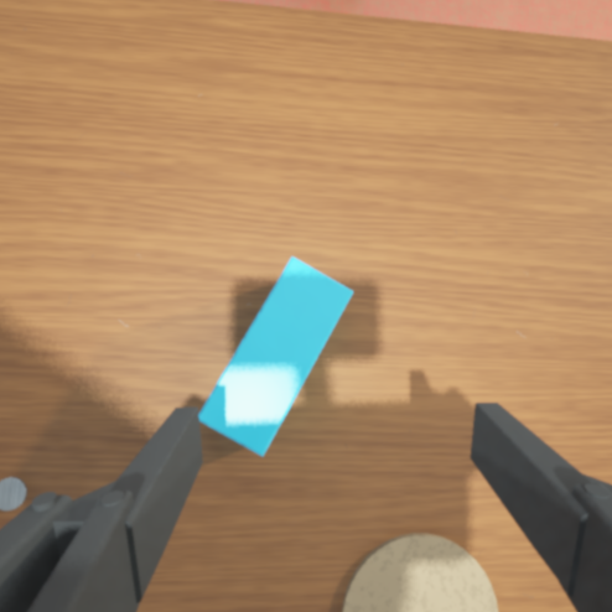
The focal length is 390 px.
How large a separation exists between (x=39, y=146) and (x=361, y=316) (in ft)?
0.793

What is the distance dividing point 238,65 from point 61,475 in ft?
0.971

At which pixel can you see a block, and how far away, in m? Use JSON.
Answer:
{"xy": [275, 357], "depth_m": 0.202}

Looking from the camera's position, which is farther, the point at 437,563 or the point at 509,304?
the point at 509,304

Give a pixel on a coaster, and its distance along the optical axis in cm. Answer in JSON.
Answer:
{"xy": [419, 606], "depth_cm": 23.2}

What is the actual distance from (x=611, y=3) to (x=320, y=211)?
1749 millimetres

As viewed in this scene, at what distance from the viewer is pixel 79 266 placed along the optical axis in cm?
25.3

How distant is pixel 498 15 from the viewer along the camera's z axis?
1.290 metres

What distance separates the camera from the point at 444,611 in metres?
0.232

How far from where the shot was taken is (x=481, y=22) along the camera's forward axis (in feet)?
4.197

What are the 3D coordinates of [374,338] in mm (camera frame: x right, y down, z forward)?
(46, 22, 262)

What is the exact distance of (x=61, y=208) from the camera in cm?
25.8

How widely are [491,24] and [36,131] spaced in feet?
4.915

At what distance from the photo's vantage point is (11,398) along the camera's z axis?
0.235 m

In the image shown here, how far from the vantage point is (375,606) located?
22.9cm

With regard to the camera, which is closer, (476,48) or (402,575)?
(402,575)

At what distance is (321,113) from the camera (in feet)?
0.943

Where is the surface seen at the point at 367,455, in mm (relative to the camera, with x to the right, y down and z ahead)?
(40, 96, 248)

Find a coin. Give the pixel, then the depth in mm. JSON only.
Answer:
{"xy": [9, 493], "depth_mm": 224}
